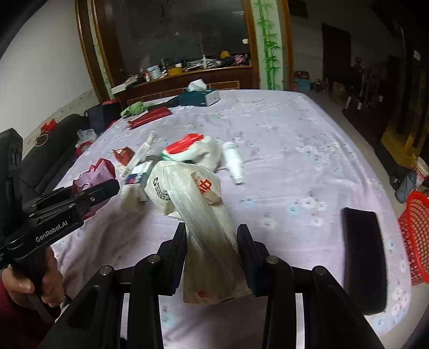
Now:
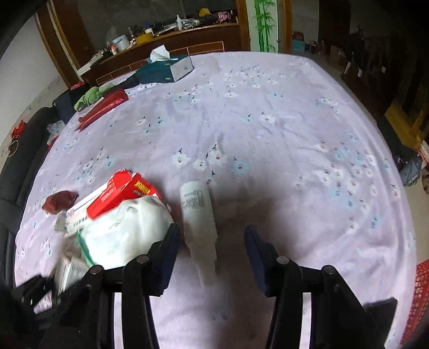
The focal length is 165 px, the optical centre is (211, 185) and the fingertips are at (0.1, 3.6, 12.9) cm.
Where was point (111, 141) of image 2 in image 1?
[165, 134]
